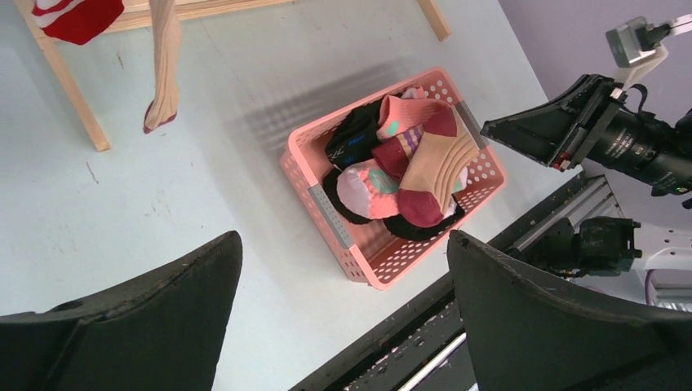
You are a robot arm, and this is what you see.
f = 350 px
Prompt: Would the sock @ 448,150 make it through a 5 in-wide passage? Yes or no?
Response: yes

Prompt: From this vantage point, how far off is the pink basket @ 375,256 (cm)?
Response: around 49.2 cm

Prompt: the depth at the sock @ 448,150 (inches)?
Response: around 19.8 in

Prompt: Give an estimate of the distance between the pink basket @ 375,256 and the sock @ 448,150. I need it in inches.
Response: around 7.2 in

